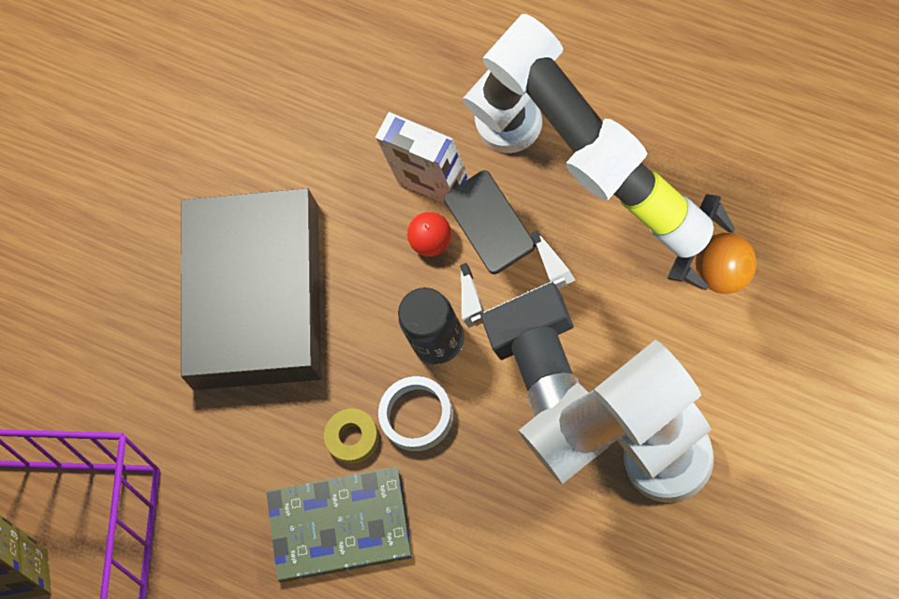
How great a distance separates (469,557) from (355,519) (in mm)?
161

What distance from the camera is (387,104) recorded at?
11.777ft

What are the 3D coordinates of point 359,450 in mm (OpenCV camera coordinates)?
(-121, 202, 3412)

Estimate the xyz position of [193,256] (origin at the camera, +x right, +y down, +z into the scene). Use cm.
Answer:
(-35.0, -5.8, 349.1)

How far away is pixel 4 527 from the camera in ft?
10.76

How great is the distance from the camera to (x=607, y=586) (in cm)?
331.7

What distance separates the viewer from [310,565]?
3376mm

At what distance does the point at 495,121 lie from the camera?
11.229 ft

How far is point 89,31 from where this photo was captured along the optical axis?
3.70 meters

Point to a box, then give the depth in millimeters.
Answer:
(420, 157), 3370 millimeters

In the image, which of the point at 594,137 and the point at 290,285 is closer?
the point at 594,137

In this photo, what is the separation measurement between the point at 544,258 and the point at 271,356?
15.64 inches

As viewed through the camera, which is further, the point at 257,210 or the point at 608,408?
the point at 257,210

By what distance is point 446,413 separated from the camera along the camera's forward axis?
11.167ft

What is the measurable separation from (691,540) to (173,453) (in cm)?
71.4

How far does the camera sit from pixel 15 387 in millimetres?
3543

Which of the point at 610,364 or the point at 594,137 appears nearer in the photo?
the point at 594,137

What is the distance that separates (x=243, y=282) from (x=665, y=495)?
2.111 feet
